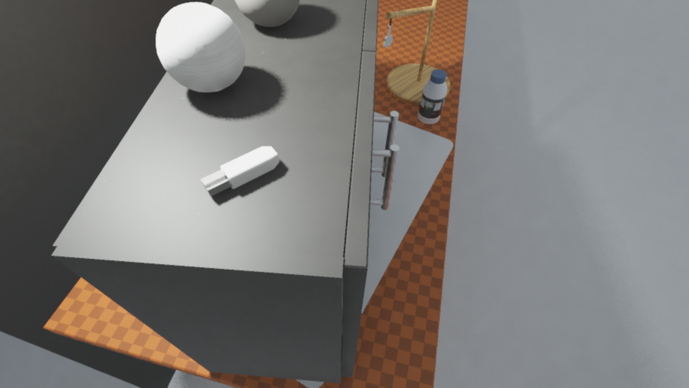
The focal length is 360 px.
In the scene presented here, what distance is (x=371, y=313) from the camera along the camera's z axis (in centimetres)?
51.3

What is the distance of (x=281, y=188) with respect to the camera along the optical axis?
0.799 feet

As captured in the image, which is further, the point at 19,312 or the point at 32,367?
the point at 32,367

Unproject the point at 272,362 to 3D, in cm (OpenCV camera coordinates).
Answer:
(-7.9, 18.7, 39.3)

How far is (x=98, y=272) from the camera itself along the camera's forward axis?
0.226 m

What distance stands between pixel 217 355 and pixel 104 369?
0.742 m

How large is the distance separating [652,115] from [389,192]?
2.454 meters

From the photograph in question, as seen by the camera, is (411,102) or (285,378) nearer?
(285,378)

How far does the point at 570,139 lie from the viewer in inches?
77.86

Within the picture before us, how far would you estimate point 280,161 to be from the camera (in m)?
0.259

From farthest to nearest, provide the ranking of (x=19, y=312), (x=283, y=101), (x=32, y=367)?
(x=32, y=367)
(x=19, y=312)
(x=283, y=101)

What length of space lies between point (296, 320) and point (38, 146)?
637 mm

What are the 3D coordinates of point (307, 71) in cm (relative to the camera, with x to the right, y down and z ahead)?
(-3.4, -11.2, 32.7)

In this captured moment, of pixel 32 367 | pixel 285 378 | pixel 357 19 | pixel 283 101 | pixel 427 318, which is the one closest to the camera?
pixel 283 101

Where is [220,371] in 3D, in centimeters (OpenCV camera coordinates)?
(-15.9, 22.7, 45.6)

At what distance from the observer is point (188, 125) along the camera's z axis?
0.281 metres

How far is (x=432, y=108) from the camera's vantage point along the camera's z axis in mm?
730

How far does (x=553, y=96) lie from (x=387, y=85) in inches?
73.35

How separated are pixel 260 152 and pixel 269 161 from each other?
0.010m

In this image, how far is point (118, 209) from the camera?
23.2 cm

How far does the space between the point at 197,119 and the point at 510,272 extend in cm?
150.1

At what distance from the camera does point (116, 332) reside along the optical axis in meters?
0.494

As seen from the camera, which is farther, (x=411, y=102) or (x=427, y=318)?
(x=411, y=102)
